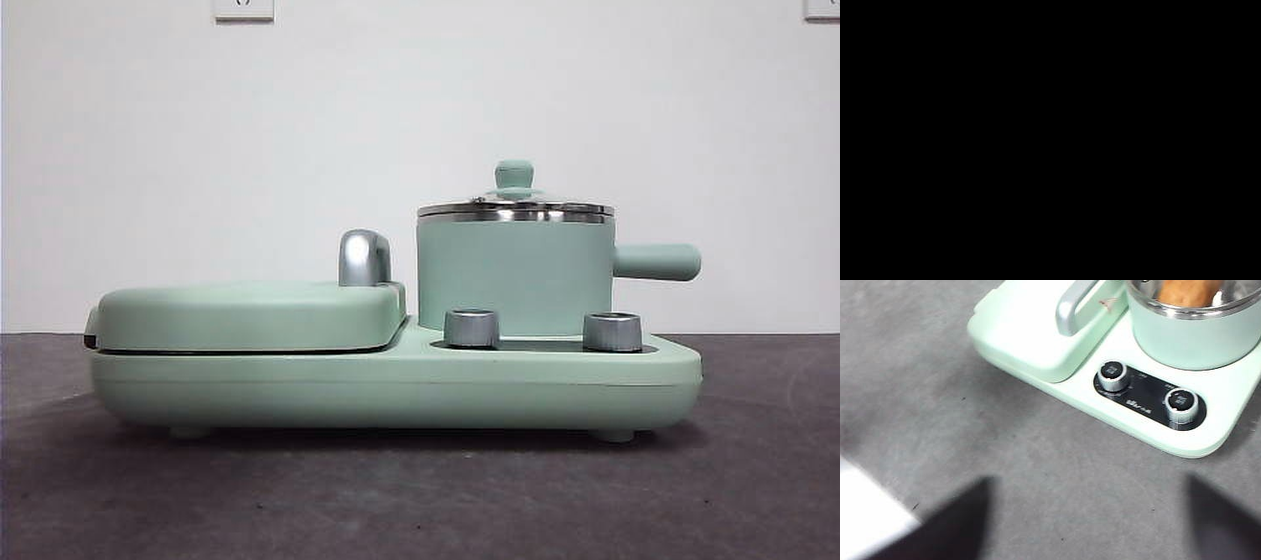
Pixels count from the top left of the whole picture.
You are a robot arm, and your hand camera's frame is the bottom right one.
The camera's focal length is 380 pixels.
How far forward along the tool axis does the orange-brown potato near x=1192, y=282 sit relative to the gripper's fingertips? Along where the gripper points, the separation between its tips and the orange-brown potato near x=1192, y=282 is 11.8 inches.
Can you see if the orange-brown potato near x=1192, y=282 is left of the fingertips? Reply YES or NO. NO
